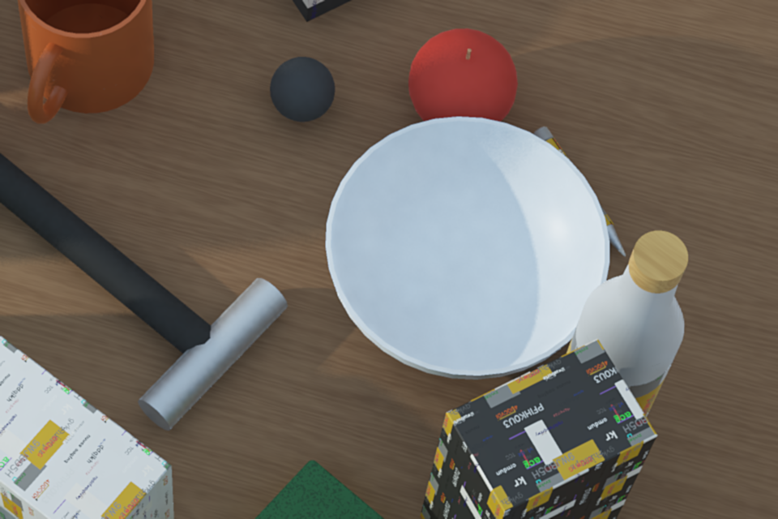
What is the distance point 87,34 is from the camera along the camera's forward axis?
4.771ft

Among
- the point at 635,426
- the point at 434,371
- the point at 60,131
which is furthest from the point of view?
the point at 60,131

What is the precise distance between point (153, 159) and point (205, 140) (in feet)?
0.120

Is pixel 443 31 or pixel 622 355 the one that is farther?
pixel 443 31

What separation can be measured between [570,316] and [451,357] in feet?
0.260

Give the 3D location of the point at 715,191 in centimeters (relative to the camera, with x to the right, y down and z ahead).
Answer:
(21.6, -4.5, 155.0)

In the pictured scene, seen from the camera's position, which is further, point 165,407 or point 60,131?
point 60,131

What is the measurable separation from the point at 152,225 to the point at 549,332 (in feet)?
0.868

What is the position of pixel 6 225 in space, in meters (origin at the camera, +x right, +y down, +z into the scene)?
(-0.246, -0.022, 1.505)

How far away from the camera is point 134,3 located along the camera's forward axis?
1.548 metres

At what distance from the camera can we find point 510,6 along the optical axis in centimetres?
159.9

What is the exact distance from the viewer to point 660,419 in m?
1.479

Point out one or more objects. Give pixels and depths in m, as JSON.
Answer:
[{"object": "box", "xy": [543, 446], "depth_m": 1.273}, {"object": "ball", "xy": [302, 89], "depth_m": 1.515}]

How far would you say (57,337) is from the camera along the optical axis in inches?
58.06

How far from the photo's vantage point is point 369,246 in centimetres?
150.1

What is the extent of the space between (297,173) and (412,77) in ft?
0.323

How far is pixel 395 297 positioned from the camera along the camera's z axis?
149.6 centimetres

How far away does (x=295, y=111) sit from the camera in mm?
1522
